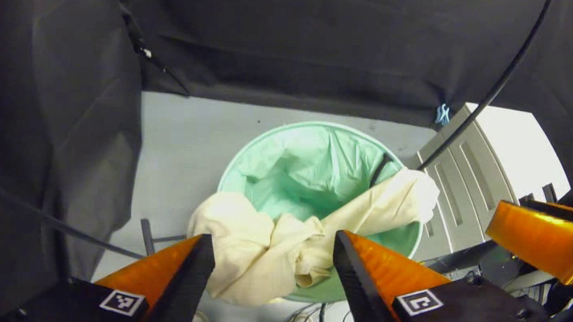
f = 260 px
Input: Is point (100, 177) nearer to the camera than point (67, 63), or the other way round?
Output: point (67, 63)
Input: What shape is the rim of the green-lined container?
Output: The rim is round.
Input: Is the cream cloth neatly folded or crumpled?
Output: The cream cloth is crumpled.
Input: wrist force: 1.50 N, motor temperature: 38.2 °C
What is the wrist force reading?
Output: 1.50 N
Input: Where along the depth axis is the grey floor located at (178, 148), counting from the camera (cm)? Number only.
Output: 92.0
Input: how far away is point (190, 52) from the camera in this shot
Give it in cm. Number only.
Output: 85.3
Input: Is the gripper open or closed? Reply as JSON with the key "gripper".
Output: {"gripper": "open"}
